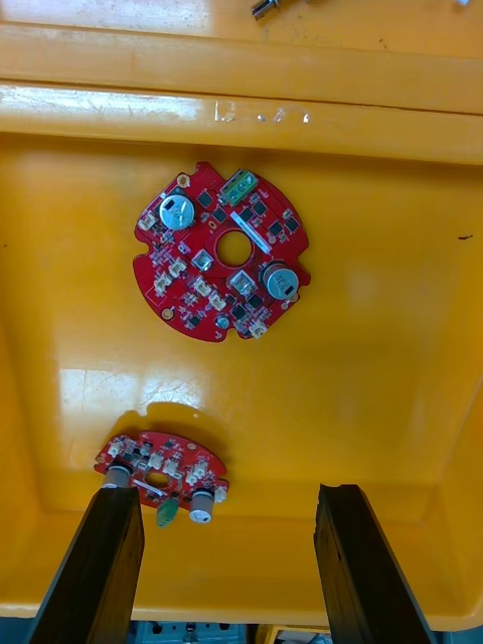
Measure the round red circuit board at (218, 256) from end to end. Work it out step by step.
Actual size: about 9.1 cm
Edge pixels: (159, 316), (281, 194)
Size in the image = sqrt((281 - 159)^2 + (316 - 194)^2) = 173 px
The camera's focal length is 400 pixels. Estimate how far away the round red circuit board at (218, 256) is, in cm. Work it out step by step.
Depth = focal length * actual size / size in the image = 400 * 9.1 / 173 = 21.0 cm
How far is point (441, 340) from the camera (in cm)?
24.1
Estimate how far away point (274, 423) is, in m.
0.268
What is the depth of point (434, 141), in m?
0.133
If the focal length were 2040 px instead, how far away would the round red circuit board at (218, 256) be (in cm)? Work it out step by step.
Depth = focal length * actual size / size in the image = 2040 * 9.1 / 173 = 107.3 cm
